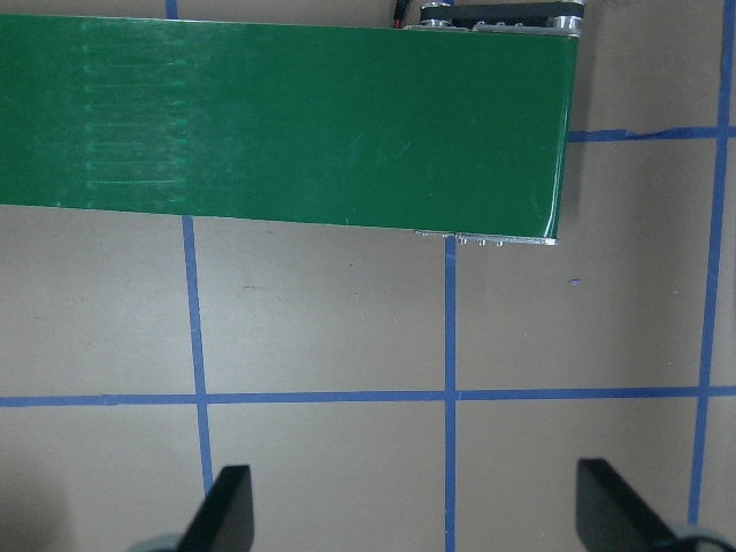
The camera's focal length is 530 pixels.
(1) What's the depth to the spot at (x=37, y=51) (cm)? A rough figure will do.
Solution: about 42 centimetres
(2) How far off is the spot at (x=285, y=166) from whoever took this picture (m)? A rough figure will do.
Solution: about 0.42 metres
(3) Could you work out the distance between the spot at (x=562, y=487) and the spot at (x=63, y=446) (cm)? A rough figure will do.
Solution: about 51 centimetres
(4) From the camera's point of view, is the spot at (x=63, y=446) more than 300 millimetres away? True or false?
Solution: true
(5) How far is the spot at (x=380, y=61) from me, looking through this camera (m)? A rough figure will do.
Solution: about 0.41 metres
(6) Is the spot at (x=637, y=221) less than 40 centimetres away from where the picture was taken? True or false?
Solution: false
